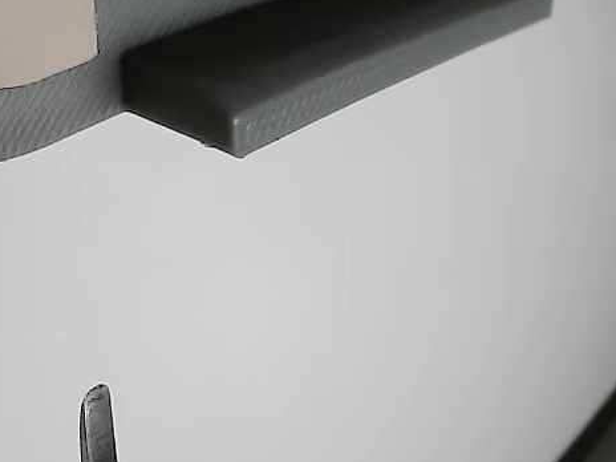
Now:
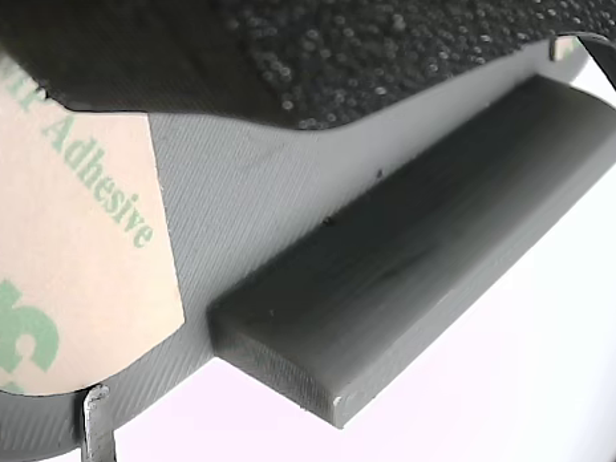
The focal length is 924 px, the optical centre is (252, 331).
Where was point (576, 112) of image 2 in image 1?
out of view
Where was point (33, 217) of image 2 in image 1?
out of view
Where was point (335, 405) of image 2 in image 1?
[234, 125]
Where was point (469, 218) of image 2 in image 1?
[383, 20]
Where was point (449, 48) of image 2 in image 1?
out of view
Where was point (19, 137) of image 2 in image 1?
out of view
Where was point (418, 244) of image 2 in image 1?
[331, 29]
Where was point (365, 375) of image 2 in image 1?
[268, 107]
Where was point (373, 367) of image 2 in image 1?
[276, 102]
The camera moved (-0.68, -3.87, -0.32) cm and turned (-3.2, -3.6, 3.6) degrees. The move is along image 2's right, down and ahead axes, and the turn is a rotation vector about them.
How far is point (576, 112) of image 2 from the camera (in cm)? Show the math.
In image 1: out of view, so can't triangulate
Depth ≈ 15.0 cm
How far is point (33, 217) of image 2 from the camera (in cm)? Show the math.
In image 1: out of view, so can't triangulate
Depth ≈ 8.8 cm
